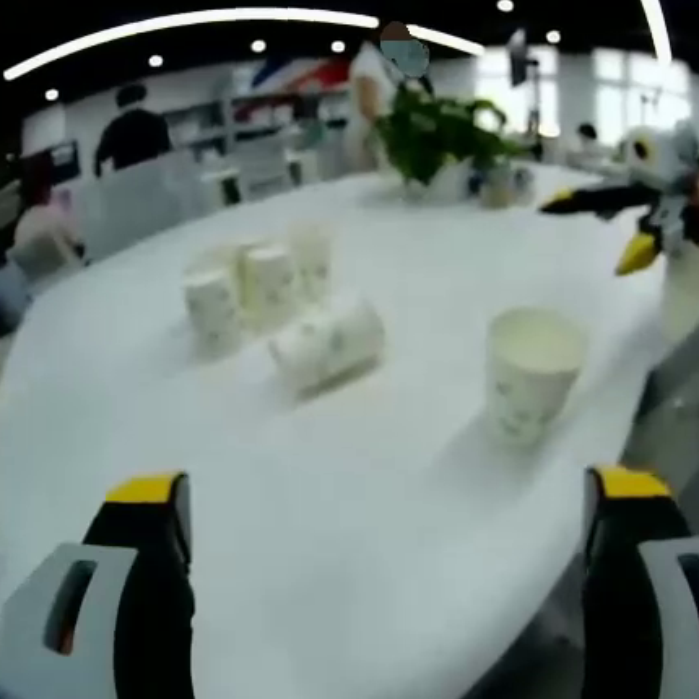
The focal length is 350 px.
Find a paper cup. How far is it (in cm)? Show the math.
Location: (342, 335)
Edge pixels: (279, 366), (378, 317)
Size in pixels = √((378 − 279)² + (366 − 317)²) = 110 px
Actual size ≈ 9.2 cm
Depth = focal length × actual size ÷ size in pixels = 350 × 9.2 ÷ 110 = 29.3 cm
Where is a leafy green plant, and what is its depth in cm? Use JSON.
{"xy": [428, 132], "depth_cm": 66.9}
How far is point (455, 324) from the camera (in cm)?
36.6
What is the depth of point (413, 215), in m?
0.754
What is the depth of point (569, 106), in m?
3.894
